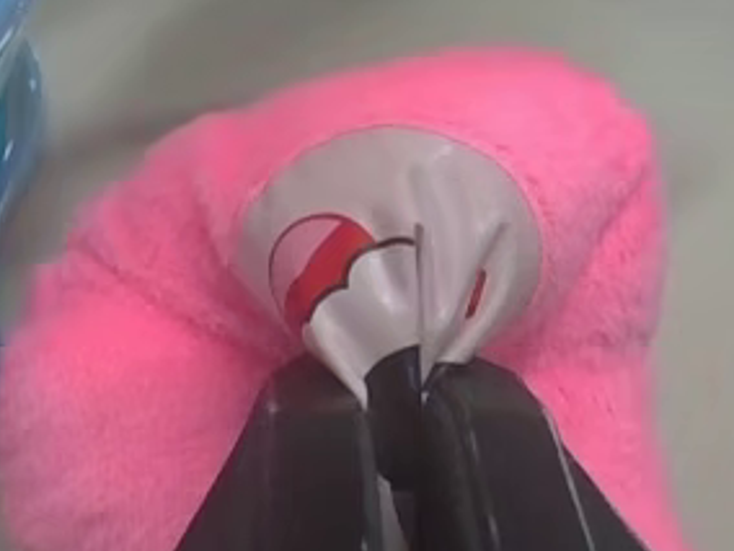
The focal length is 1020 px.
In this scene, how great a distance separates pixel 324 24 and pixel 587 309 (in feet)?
0.333

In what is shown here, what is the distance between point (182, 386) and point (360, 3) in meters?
0.114

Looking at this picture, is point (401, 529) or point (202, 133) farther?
point (202, 133)

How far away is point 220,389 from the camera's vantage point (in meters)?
0.103

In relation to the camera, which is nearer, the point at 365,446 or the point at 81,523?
the point at 365,446

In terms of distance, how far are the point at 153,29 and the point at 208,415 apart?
97 millimetres

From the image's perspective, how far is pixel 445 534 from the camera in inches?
2.71

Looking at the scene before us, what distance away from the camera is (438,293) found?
85mm

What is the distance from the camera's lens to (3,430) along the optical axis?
11.0 centimetres

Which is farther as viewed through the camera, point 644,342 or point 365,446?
point 644,342

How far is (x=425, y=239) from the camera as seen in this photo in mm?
88

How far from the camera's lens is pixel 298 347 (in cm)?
9.5

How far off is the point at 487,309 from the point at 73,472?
1.80 inches

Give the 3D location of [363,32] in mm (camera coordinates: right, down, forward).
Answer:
(-1, -46, 193)

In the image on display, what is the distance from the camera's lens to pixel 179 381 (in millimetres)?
104

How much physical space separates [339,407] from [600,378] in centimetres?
4.5

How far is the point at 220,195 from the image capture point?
10.8cm

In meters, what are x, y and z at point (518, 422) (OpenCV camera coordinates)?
(0.011, 0.011, 0.075)

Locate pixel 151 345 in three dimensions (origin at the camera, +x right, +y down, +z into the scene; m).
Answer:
(-0.023, 0.007, 0.107)

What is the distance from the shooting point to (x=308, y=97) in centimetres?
11.6
